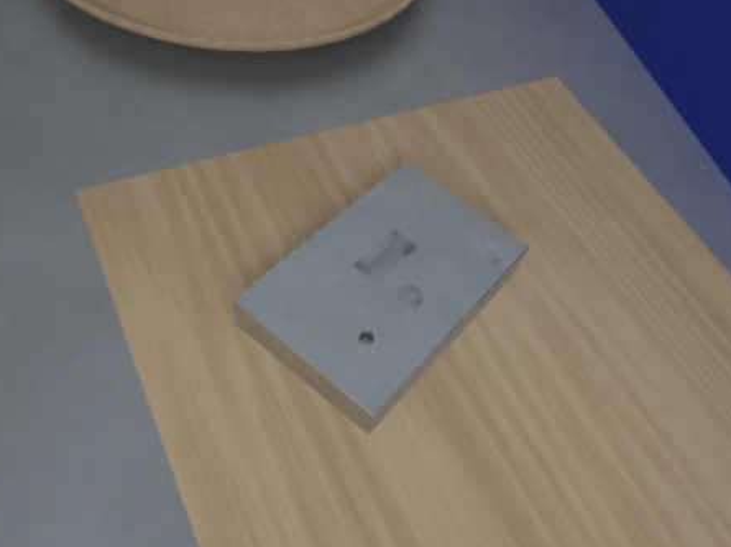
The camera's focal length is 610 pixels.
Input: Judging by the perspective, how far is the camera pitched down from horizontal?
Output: 55°
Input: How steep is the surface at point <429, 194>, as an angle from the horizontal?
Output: 0°
